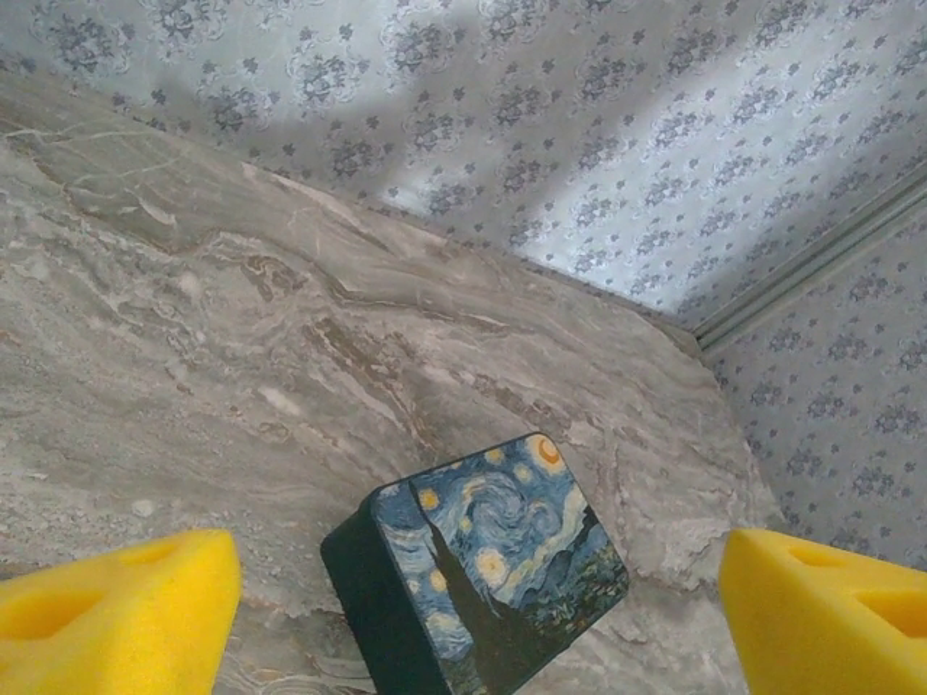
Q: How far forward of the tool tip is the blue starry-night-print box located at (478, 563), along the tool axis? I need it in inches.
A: The blue starry-night-print box is 6.9 in ahead.
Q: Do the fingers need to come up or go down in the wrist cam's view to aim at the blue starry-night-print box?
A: Shift down, then it points at the blue starry-night-print box.
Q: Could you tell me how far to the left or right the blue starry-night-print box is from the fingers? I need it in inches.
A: Looks like 0.2 in right.
